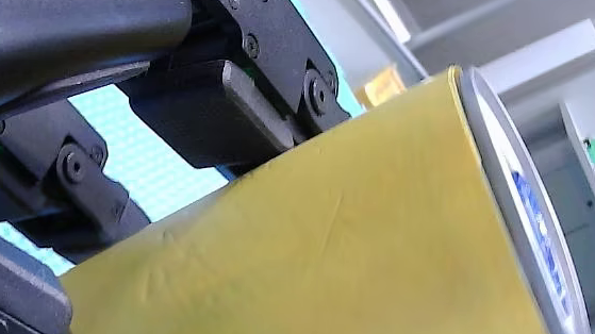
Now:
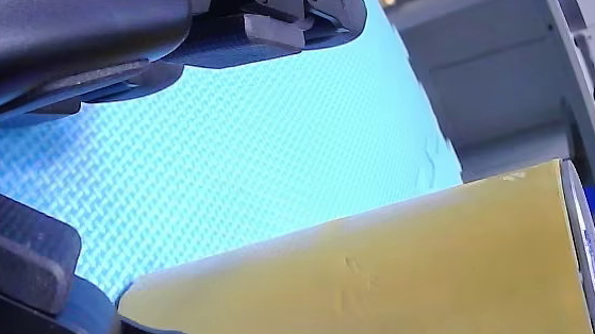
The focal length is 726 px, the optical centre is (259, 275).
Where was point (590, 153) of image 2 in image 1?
out of view
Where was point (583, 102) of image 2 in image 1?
out of view
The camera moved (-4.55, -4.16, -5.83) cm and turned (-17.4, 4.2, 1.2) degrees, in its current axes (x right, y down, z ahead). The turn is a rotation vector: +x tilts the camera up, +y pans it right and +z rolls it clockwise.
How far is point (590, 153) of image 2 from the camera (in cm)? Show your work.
Same point in image 1: out of view, so can't triangulate
Depth: about 188.5 cm
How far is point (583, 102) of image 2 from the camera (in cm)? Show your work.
Same point in image 1: out of view, so can't triangulate
Depth: about 178.2 cm
